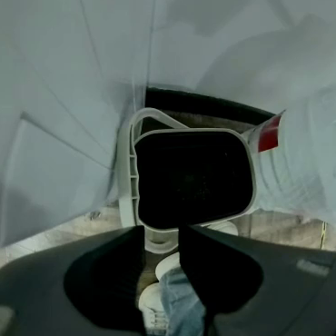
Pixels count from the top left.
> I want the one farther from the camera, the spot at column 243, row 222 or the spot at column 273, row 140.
The spot at column 243, row 222 is more distant.
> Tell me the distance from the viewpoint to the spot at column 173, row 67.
Around 0.275 meters.
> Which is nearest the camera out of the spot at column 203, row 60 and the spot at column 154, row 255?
It's the spot at column 203, row 60.
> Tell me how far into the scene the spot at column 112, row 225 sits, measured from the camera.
About 0.373 meters.
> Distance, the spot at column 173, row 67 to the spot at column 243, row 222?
I'd say 0.562 meters.
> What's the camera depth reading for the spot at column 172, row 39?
Close to 0.202 meters.
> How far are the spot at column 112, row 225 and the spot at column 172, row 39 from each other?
Just about 0.485 meters.
